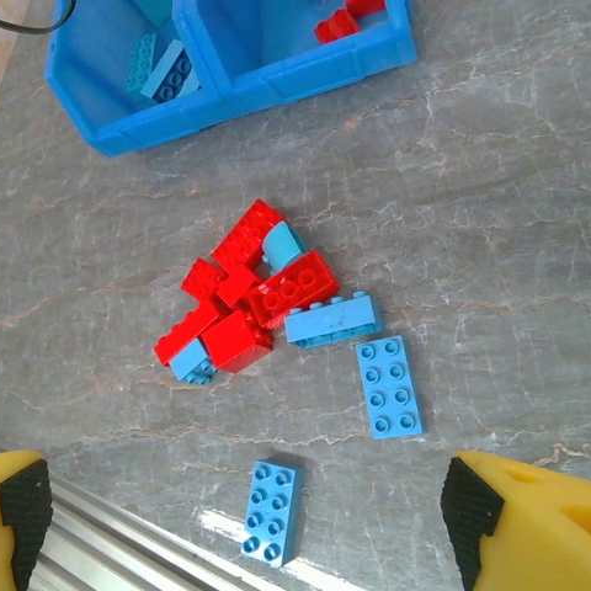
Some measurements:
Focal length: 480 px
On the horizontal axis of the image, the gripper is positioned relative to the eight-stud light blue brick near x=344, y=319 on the left.
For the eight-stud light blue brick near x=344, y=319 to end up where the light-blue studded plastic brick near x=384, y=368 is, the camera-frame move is 2.5 cm to the right, 3.2 cm down and 0.8 cm back.
